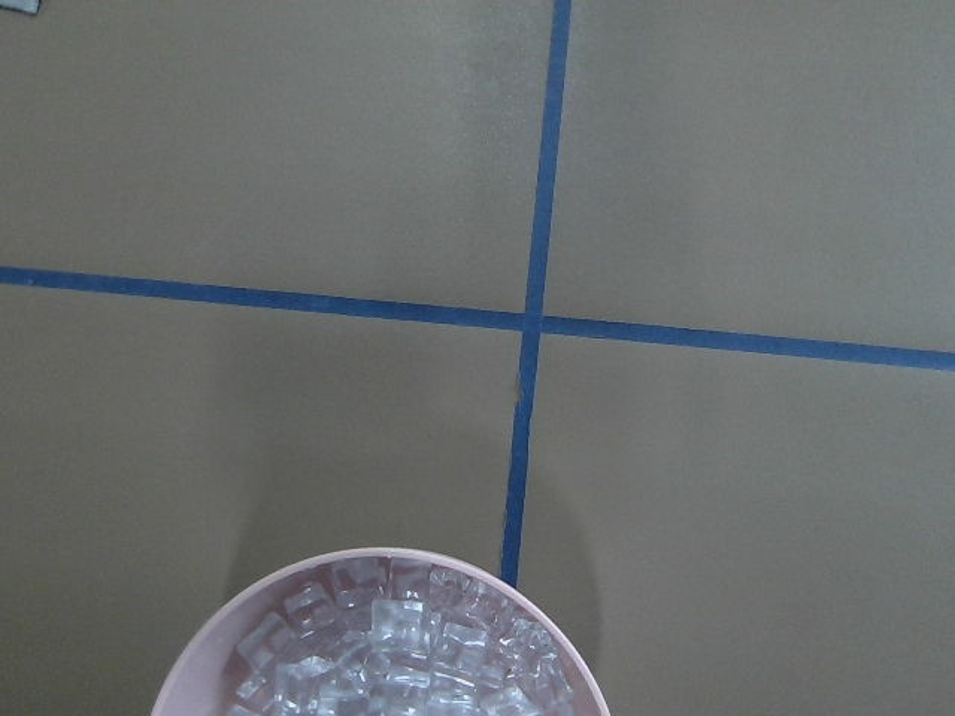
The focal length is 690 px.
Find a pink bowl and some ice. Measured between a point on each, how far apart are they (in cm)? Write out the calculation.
Pink bowl: at (200, 679), depth: about 31.1 cm
Ice: at (270, 637), depth: about 33.5 cm
Difference across the image: about 2.6 cm
Depth difference = 33.5 - 31.1 = 2.4 cm
Total distance = sqrt(difference across the image^2 + depth difference^2) = sqrt(2.6^2 + 2.4^2) = 3.5 cm
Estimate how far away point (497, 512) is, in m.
0.383
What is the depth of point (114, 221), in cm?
39.8
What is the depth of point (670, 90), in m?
0.397
